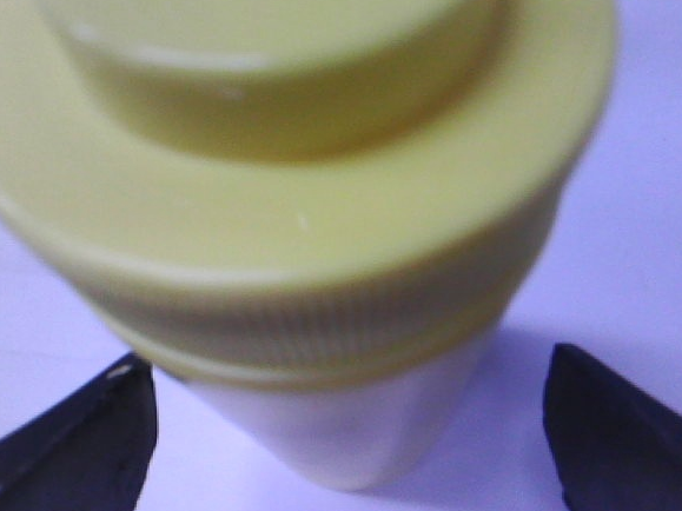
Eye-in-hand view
Query: Checking: how far is the point at (84, 259) from my camera right now (millimeters)?
Result: 65
Query: How far off is the point at (249, 115) from the point at (653, 192) (millimeters)?
Result: 215
Query: The point at (249, 115) — depth (millimeters)?
Result: 62
Query: In terms of depth, which comes first from the camera: the point at (319, 37) or the point at (653, 192)?
Result: point at (319, 37)
Query: Let me know the depth of the point at (358, 305). I need it in millimeters.
Result: 75
Query: Please report the distance between the lens and the point at (443, 92). I need it in millimeters.
Result: 72
